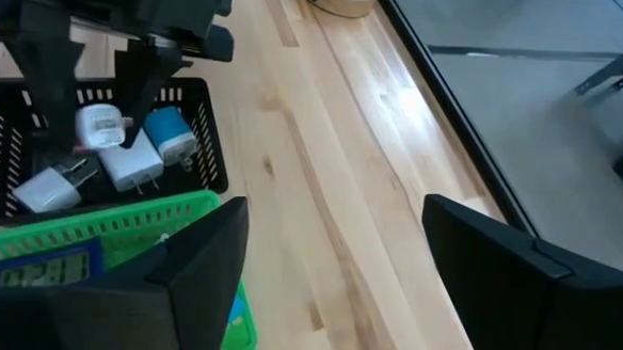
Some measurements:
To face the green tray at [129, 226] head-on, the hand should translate 13.9 cm to the left and 7.7 cm down.
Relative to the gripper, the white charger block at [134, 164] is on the left.
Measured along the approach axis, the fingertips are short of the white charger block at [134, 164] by 15.7 cm.
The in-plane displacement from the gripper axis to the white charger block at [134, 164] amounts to 15.0 cm to the left and 4.7 cm down.
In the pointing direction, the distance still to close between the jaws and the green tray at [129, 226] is 11.5 cm.
